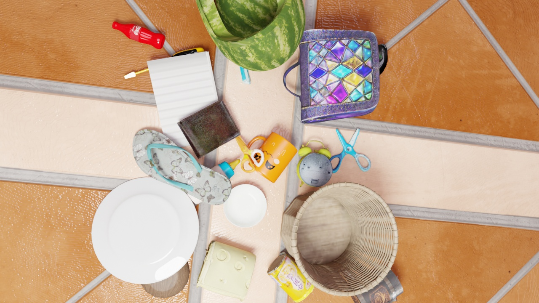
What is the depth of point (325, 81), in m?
0.854
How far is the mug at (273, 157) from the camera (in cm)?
92.8
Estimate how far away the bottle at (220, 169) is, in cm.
91.3
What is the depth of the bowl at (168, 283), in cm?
90.0
